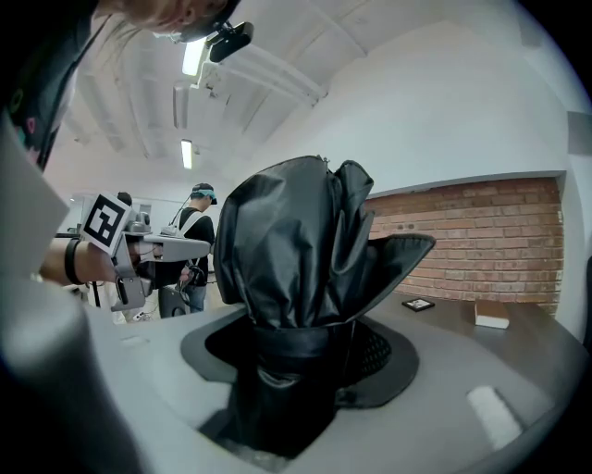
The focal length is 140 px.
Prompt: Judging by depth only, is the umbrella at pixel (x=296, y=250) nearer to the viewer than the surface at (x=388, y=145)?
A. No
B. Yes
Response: B

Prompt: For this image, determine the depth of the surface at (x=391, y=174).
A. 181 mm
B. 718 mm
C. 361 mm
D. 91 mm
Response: B

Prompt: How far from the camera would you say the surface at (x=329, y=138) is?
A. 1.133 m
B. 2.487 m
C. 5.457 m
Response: A

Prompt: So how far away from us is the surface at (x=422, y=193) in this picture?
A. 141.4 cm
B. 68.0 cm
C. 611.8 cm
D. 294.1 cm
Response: B

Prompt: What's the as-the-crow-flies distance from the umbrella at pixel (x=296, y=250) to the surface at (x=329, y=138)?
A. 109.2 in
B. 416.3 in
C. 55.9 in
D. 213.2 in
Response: C

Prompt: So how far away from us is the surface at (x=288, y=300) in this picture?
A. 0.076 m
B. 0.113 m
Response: A

